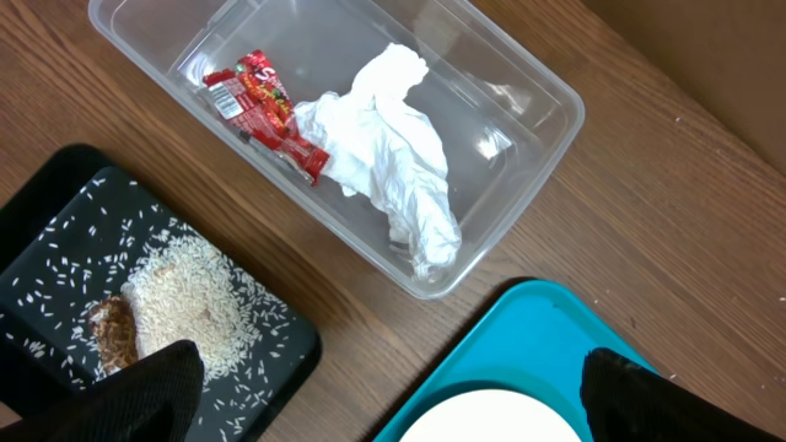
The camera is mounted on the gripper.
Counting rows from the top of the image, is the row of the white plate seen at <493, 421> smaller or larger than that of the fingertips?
Larger
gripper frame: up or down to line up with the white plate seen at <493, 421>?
Down
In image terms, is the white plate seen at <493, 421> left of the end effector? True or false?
False
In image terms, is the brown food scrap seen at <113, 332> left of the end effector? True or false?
True
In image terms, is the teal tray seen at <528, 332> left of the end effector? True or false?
False
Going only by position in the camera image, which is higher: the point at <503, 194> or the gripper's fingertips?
The point at <503, 194>
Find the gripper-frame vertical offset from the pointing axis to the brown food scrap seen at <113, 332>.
150 mm down
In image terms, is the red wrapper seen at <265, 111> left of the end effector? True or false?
True
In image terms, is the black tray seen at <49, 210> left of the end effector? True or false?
True
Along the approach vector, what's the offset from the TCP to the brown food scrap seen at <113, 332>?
179 mm
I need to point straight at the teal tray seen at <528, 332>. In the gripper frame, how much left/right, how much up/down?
126 mm right and 184 mm down
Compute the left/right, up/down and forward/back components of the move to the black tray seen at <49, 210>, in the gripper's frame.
301 mm left, 70 mm down and 242 mm forward
